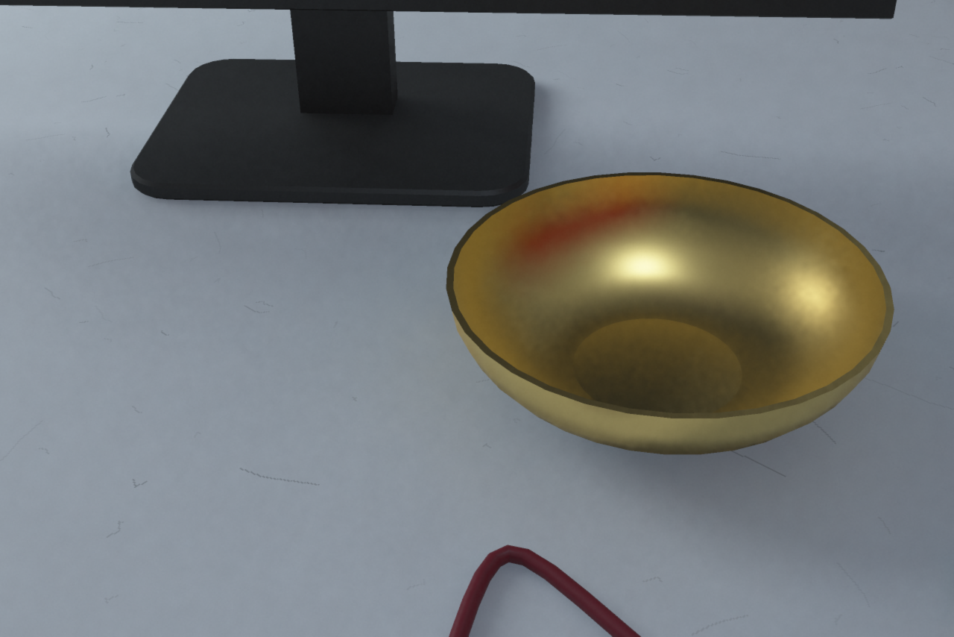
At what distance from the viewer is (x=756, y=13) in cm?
65.7

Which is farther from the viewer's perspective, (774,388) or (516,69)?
(516,69)

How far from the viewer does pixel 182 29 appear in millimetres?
855

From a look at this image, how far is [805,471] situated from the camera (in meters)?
0.48

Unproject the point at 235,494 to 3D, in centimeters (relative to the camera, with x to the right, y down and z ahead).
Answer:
(-9.3, 6.8, 46.9)

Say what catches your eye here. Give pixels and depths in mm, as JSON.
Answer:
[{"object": "bowl", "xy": [668, 309], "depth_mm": 560}]

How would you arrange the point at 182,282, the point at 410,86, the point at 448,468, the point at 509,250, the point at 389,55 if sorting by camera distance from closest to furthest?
1. the point at 448,468
2. the point at 509,250
3. the point at 182,282
4. the point at 389,55
5. the point at 410,86

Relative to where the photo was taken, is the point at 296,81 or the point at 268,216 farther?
the point at 296,81

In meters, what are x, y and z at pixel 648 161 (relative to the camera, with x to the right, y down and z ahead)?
(0.097, -0.089, 0.688)

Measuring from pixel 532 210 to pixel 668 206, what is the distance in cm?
6.7

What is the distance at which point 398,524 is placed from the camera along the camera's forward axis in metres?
0.46

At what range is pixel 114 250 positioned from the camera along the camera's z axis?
2.021ft

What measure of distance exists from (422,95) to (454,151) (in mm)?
76

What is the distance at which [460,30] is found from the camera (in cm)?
84.9

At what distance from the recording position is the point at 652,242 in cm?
57.5

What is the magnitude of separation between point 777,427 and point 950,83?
1.394ft

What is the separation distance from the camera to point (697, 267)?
569mm

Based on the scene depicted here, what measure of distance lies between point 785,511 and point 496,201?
9.96 inches
